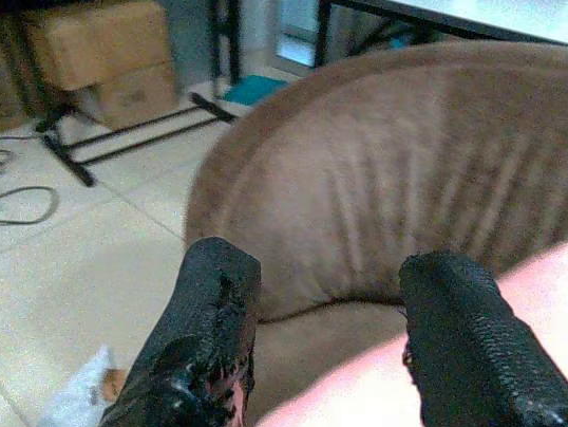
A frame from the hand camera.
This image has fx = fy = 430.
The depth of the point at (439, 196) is 21.4 inches.
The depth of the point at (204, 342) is 2.4 inches.
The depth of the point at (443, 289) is 3.1 inches.
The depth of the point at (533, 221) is 19.6 inches.
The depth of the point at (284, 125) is 20.6 inches.
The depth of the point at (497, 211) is 20.4 inches.
